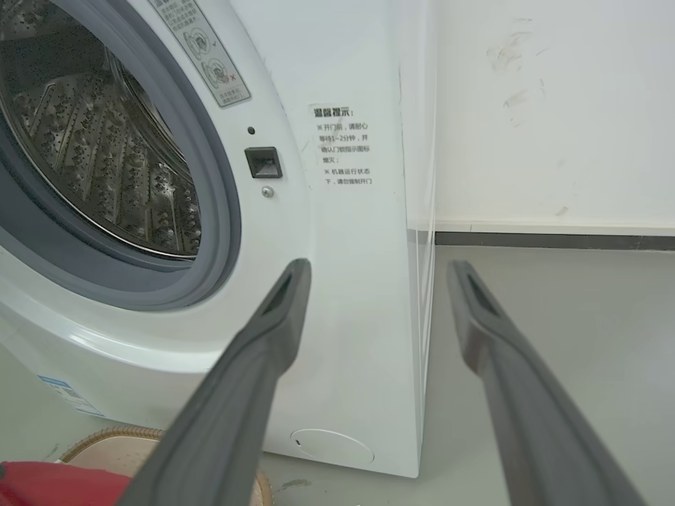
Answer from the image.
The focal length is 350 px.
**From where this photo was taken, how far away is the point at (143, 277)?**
42.5 cm.

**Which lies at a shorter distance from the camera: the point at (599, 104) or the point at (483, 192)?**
The point at (599, 104).

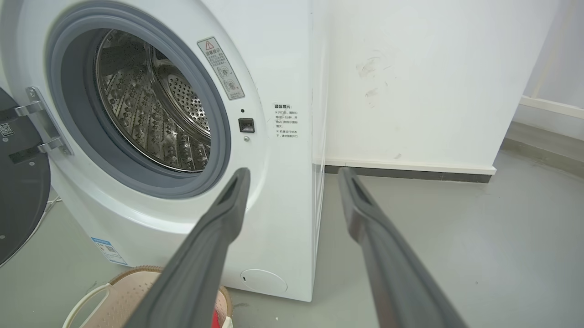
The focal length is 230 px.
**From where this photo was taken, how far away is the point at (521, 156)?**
107.1 cm.

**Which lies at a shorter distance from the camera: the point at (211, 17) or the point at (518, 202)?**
The point at (211, 17).

